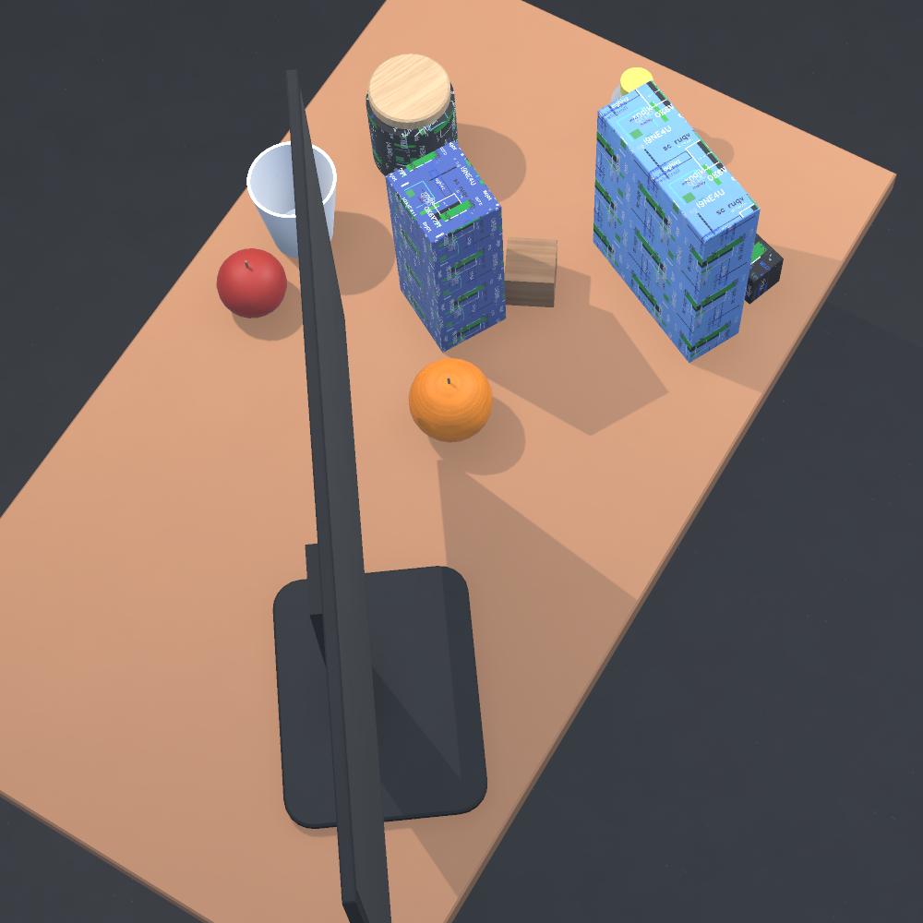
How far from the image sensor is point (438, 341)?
1.860 m

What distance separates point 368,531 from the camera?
70.91 inches

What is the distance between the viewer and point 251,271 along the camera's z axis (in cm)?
184.8

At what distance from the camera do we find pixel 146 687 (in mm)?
1749

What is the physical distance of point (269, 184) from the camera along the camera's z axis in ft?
6.205

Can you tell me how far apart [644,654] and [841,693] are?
24.2 cm

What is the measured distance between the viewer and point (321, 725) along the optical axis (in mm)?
1718

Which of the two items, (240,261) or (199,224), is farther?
(199,224)

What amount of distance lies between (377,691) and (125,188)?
130.0 centimetres

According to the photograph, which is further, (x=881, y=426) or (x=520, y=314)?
(x=881, y=426)

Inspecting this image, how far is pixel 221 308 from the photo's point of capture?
1.901 m

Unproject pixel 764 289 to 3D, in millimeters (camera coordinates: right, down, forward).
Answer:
(279, -158, 1878)

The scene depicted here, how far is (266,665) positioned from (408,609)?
0.131 metres

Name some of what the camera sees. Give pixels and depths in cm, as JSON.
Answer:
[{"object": "monitor", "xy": [401, 624], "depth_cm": 175.3}]

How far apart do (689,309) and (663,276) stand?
40mm

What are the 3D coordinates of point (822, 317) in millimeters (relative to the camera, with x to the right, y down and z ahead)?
(478, -191, 2699)

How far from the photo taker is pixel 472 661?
1736 millimetres

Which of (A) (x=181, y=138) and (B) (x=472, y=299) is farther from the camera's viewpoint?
(A) (x=181, y=138)
